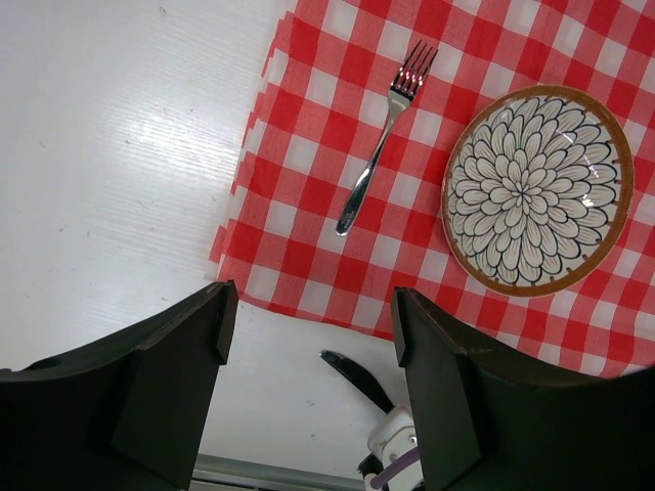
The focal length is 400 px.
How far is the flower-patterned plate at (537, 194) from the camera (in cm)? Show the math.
Physical size ≈ 20.3 cm
Edge pixels: (537, 86), (537, 296)
Size in pixels = 296 - 86 = 210 px
Distance from the camera = focal length × physical size / size in pixels = 400 × 20.3 / 210 = 38.7 cm
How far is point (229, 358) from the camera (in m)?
0.412
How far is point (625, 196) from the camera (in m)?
0.402
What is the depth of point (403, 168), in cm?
39.5
